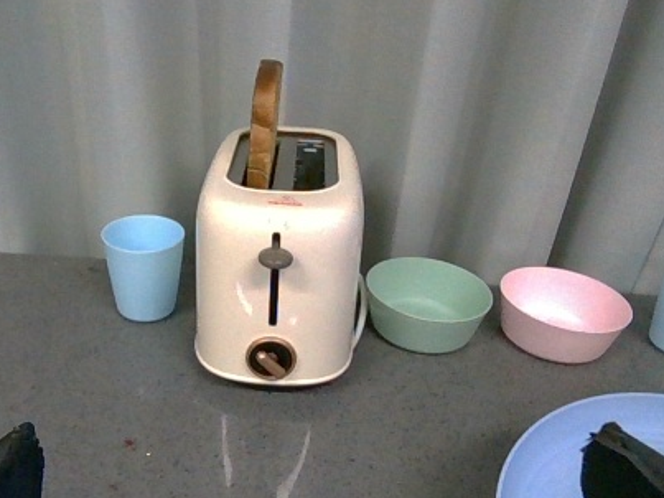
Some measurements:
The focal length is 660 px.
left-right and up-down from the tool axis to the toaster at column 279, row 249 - 0.01 m to the right / 0.13 m down
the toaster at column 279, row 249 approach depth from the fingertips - 0.35 m
